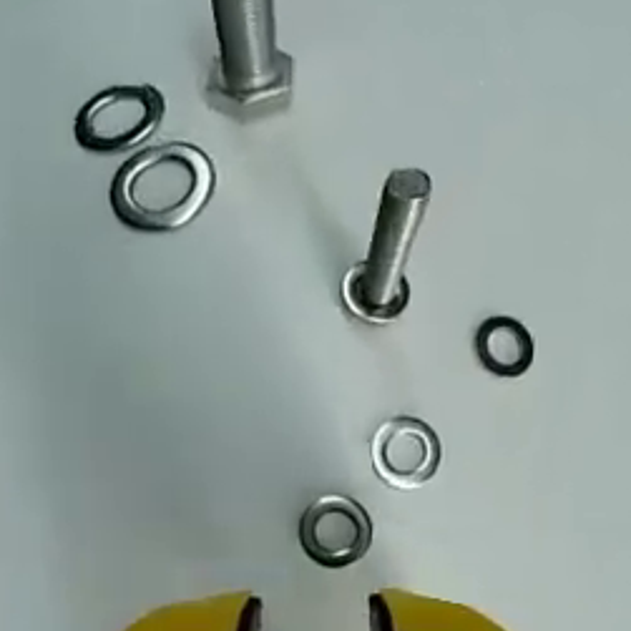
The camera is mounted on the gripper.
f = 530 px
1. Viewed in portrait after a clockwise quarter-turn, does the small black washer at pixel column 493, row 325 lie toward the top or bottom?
Bottom.
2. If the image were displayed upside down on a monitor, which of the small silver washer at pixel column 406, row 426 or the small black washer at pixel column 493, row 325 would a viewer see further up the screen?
The small silver washer.
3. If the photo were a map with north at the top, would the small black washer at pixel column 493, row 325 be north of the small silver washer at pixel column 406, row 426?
Yes.
